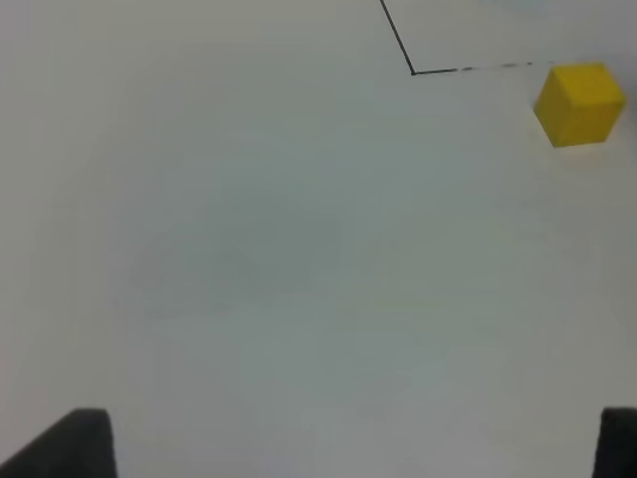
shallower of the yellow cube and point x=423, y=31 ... yellow cube
